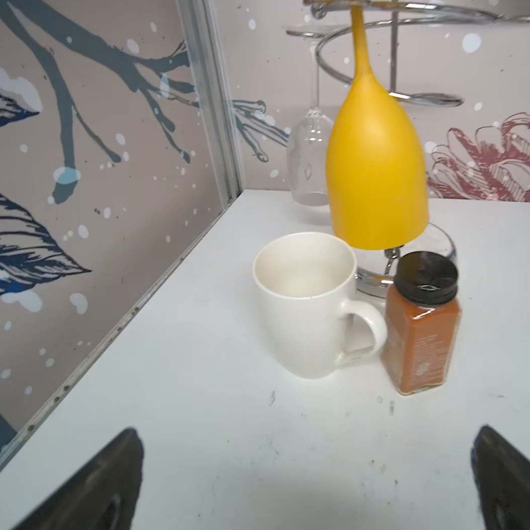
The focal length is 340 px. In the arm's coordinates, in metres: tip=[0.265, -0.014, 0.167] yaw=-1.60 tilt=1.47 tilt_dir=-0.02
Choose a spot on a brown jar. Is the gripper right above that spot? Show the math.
Brown jar: at (421, 298)
Where the gripper would land: below the picture
Gap right in the picture ≈ 0.076 m
Gap up in the picture ≈ 0.123 m
Picture right, in the arm's axes = (cos(yaw), sin(yaw)) = (cos(-1.60), sin(-1.60)) = (-0.029, -1.000)
Picture up, in the arm's axes = (-sin(yaw), cos(yaw)) = (1.000, -0.029)
Move = gap right × picture right + gap up × picture up = 0.076 × (-0.029, -1.000) + 0.123 × (1.000, -0.029) = (0.121, -0.080) m
New position = tip + move = (0.265, -0.014) + (0.121, -0.080) = (0.386, -0.094) m
Distance to move = √(0.121² + (-0.080)²) = 0.145 m
Lined up (within 0.02 m)? 0.145 ≥ 0.02, so no
